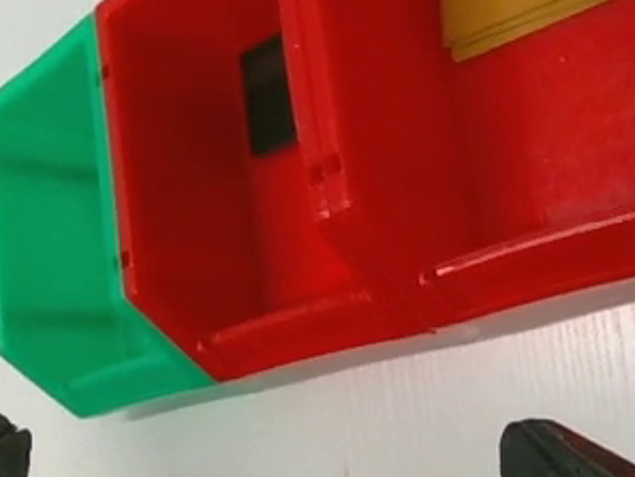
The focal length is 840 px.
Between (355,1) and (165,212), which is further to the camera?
(165,212)

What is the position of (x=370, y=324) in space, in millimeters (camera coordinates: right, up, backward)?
(20, -33, -325)

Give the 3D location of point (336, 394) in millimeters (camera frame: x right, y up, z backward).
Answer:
(9, -71, -378)

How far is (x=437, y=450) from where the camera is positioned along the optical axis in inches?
13.39

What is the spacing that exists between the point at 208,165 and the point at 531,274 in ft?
0.587

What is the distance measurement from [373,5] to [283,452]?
20.5 cm

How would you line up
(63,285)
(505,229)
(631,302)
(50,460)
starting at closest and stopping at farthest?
1. (631,302)
2. (505,229)
3. (63,285)
4. (50,460)

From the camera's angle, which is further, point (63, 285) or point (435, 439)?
point (63, 285)

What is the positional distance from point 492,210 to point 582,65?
0.061m

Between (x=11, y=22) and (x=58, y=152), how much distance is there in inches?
7.34

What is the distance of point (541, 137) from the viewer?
1.053 ft

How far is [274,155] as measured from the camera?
413 mm

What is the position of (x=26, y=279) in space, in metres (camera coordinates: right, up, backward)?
(-0.159, -0.022, -0.451)

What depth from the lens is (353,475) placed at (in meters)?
0.367

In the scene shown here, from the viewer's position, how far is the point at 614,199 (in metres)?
0.299

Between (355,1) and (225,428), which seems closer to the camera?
(355,1)

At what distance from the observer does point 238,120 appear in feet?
1.392

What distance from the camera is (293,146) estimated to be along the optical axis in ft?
1.332

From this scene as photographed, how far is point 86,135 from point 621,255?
0.328 meters

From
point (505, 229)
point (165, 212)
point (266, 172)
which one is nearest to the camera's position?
point (505, 229)

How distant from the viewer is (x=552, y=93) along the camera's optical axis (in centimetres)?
32.0

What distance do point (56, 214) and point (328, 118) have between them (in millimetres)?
241

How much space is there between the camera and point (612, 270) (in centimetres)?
27.1
